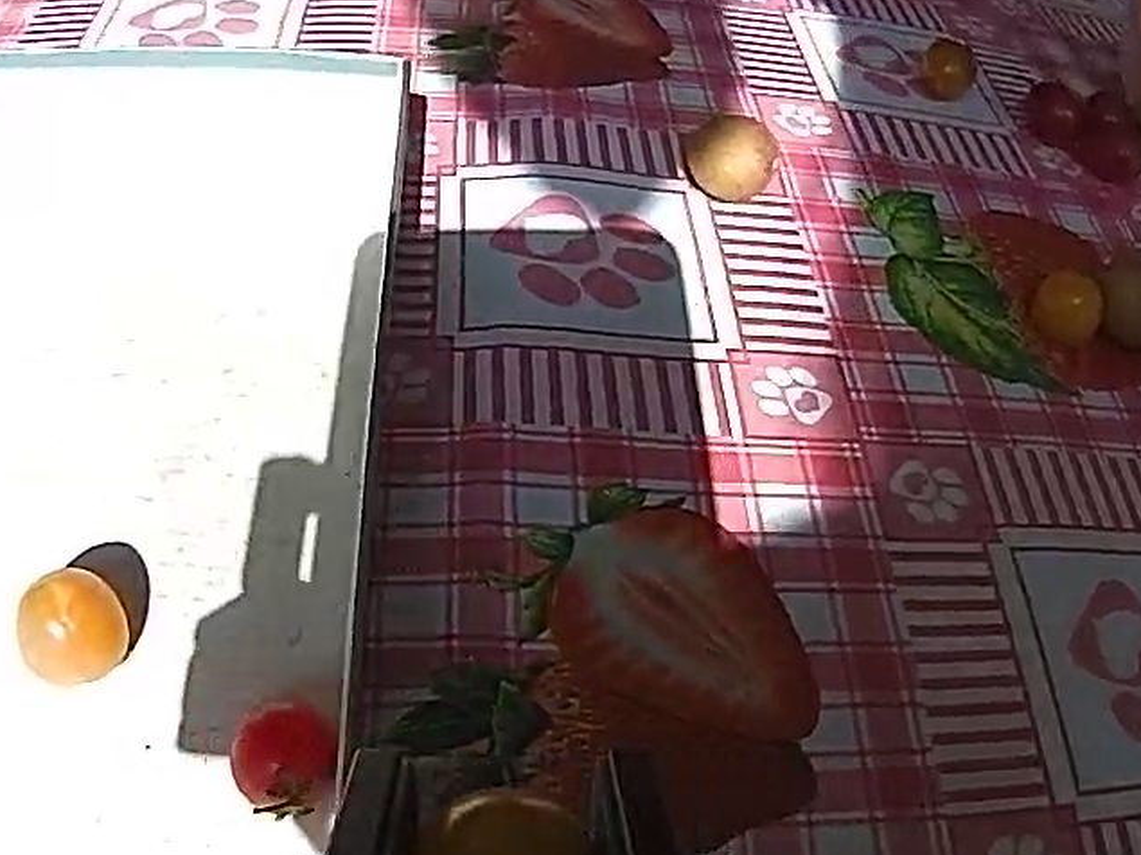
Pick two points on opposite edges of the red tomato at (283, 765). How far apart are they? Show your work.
True size ~ 2.0 cm
Opposite edges: (283, 699), (283, 816)
Size in the image = 816 - 699 = 117 px
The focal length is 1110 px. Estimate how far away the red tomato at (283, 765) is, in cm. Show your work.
Depth = focal length * true size / size in the image = 1110 * 2.0 / 117 = 19.0 cm
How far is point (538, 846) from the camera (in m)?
0.111
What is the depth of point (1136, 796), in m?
0.200
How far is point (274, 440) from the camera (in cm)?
23.6
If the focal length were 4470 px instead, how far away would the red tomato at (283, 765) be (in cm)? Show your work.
Depth = focal length * true size / size in the image = 4470 * 2.0 / 117 = 76.4 cm
